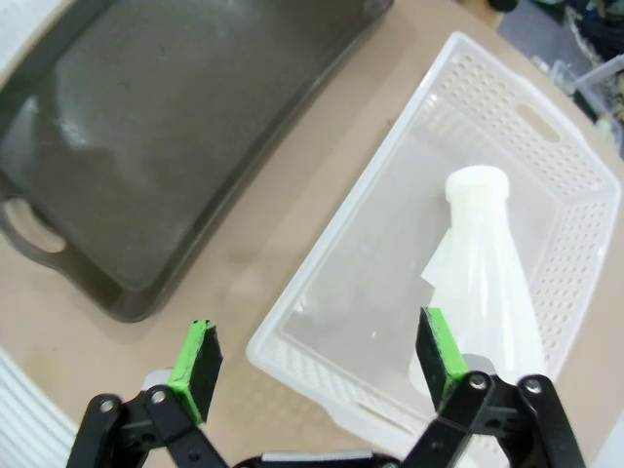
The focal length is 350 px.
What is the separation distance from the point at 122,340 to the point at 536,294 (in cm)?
37.1

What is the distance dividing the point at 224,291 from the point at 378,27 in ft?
0.949

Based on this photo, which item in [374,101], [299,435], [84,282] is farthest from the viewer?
[374,101]

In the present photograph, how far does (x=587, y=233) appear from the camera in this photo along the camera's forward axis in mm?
257

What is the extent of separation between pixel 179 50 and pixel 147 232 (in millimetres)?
171

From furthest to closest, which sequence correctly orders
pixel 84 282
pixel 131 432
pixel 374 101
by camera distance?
pixel 374 101
pixel 84 282
pixel 131 432

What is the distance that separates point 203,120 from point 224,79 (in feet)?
0.141

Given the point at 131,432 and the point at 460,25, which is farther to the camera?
the point at 460,25

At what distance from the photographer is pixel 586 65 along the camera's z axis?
52.61 inches

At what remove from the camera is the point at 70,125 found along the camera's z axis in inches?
10.29

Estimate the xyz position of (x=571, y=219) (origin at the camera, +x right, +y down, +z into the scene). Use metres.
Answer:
(0.256, -0.021, 0.285)

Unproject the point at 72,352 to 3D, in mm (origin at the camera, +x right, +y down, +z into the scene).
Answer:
(-210, 97, 249)

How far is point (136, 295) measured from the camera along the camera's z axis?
254 mm

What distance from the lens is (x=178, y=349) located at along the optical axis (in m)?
0.261

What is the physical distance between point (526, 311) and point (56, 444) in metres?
0.436

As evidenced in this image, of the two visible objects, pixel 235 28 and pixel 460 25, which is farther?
pixel 460 25

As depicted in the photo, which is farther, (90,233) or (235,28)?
(235,28)

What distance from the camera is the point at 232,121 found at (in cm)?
27.9

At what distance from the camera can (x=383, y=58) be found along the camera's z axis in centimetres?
30.3

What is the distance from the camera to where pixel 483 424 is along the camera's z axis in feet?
0.272

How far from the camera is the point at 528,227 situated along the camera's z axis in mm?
304

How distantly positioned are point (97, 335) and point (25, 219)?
0.419 feet

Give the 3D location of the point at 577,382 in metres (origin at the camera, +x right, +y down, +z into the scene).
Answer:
(0.301, 0.161, 0.299)
